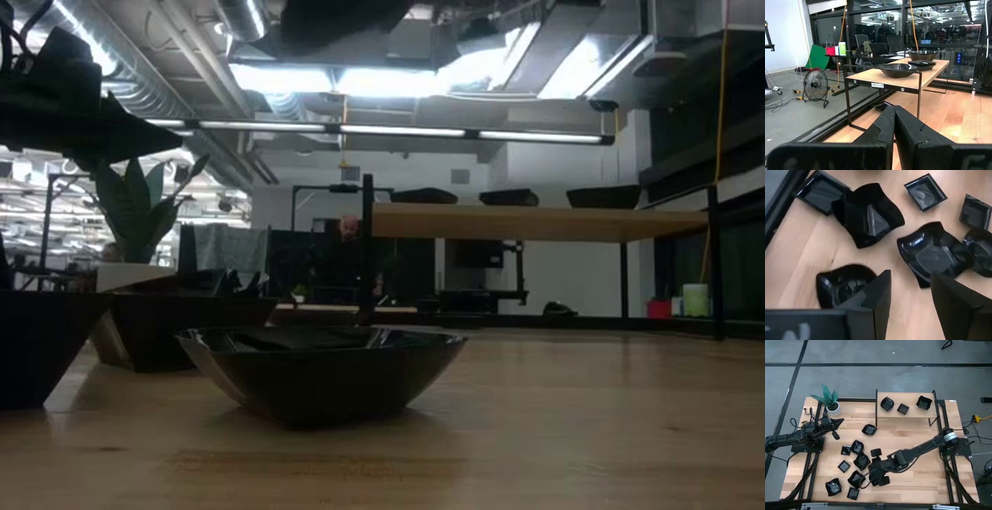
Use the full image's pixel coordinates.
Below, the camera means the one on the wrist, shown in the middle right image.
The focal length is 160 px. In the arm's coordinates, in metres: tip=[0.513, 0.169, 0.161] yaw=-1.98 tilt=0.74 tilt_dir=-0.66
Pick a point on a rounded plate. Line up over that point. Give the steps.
Rounded plate: at (841, 285)
Spot straight below the gripper: (879, 297)
Offset right in the picture ≈ -0.058 m
Offset up in the picture ≈ 0.015 m
Picture right, in the arm's axes = (cos(yaw), sin(yaw)) = (cos(-1.98), sin(-1.98)) = (-0.398, -0.917)
Picture up, in the arm's axes = (-sin(yaw), cos(yaw)) = (0.917, -0.398)
Move = offset right × picture right + offset up × picture up = -0.058 × (-0.398, -0.917) + 0.015 × (0.917, -0.398) = (0.037, 0.047) m
Goal = tip + move = (0.513, 0.169) + (0.037, 0.047) = (0.550, 0.216) m
Length of the move = √(0.037² + 0.047²) = 0.060 m
Lined up before the move (within 0.02 m)? 0.060 ≥ 0.02, so no
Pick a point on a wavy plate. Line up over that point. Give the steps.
Wavy plate: at (936, 258)
Spot straight below the gripper: (879, 297)
Offset right in the picture ≈ 0.082 m
Offset up in the picture ≈ 0.057 m
Picture right, in the arm's axes = (cos(yaw), sin(yaw)) = (cos(-1.98), sin(-1.98)) = (-0.398, -0.917)
Picture up, in the arm's axes = (-sin(yaw), cos(yaw)) = (0.917, -0.398)
Move = offset right × picture right + offset up × picture up = 0.082 × (-0.398, -0.917) + 0.057 × (0.917, -0.398) = (0.020, -0.098) m
Goal = tip + move = (0.513, 0.169) + (0.020, -0.098) = (0.533, 0.071) m
Length of the move = √(0.020² + (-0.098)²) = 0.100 m
Lined up before the move (within 0.02 m)? 0.100 ≥ 0.02, so no
